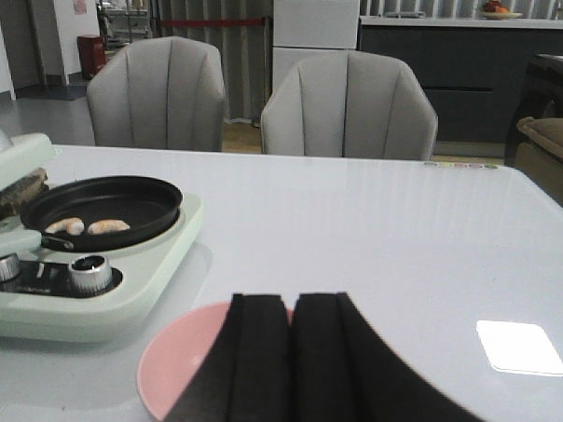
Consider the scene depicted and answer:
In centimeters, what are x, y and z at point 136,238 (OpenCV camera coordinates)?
(-14.6, 2.8, 46.5)

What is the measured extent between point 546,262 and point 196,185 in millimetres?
523

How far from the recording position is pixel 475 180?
822 mm

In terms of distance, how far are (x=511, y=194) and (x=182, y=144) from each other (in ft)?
3.875

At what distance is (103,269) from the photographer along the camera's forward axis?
0.393m

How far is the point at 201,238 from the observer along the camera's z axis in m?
0.603

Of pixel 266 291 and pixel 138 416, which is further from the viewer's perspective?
pixel 266 291

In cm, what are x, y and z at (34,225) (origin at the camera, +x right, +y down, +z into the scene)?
(-25.8, 1.5, 48.4)

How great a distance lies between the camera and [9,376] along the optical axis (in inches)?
15.00

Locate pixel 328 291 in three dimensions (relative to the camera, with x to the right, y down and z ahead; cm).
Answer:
(5.3, 9.0, 51.9)

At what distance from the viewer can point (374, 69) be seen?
130.9 cm

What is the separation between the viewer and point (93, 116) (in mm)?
1584

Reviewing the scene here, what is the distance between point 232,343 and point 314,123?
1.278 m

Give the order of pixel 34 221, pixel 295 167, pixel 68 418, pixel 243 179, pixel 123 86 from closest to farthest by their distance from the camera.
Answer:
pixel 68 418, pixel 34 221, pixel 243 179, pixel 295 167, pixel 123 86

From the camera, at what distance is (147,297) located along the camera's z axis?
0.401m

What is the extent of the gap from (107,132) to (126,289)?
1.349 m

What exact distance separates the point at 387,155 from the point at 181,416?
1.293 metres

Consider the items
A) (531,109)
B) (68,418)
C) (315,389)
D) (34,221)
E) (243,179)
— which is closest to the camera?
(315,389)

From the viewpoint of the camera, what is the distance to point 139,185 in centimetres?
57.9

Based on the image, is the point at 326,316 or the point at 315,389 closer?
the point at 315,389

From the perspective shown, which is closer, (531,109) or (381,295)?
(381,295)

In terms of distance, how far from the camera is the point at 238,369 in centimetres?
8.3

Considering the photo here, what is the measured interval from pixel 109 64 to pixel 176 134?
319 millimetres
